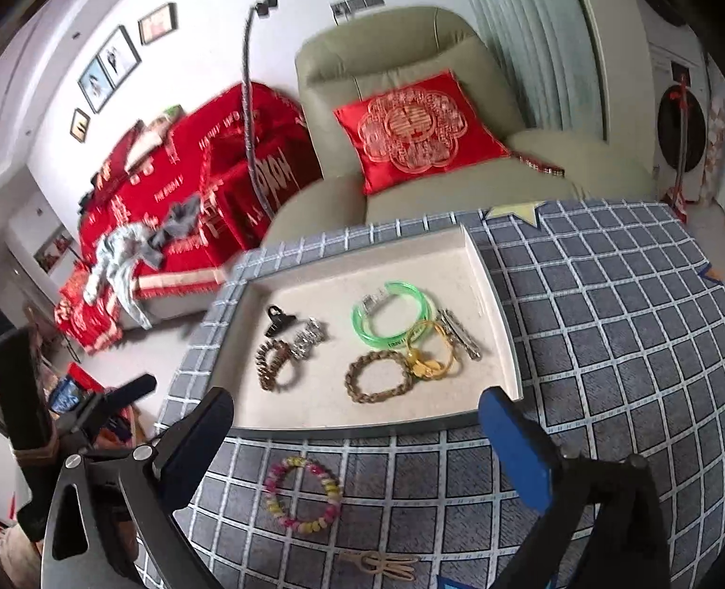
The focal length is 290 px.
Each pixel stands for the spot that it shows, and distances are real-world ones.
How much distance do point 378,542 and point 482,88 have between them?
1140 millimetres

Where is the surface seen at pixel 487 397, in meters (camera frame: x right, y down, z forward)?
(0.049, 0.039, 0.100)

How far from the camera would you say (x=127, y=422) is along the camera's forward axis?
1.940ft

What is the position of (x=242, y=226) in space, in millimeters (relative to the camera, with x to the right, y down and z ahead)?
(-367, -213, 826)

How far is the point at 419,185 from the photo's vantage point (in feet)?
2.244

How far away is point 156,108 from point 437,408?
2221 mm

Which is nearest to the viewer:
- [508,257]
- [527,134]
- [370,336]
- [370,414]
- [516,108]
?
[370,414]

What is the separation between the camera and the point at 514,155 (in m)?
0.620

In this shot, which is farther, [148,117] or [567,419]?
[148,117]

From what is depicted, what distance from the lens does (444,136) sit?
0.682m

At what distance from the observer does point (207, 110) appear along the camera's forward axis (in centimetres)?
114.4

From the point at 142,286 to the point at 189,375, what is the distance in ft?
3.752

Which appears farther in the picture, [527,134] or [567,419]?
[527,134]

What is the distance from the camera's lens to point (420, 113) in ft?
2.306

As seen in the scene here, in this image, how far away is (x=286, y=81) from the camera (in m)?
1.221

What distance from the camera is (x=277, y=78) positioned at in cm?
120.8

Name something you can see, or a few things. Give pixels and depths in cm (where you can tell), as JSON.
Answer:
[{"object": "green bangle", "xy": [393, 316]}, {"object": "clear clip", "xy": [309, 344]}, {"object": "braided tan tie", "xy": [380, 377]}, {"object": "cream tray", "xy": [495, 307], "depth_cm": 23.3}, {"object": "pink-and-yellow coil tie", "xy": [301, 496]}, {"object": "tan hair clip", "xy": [382, 565]}]

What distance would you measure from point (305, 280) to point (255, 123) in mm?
1135
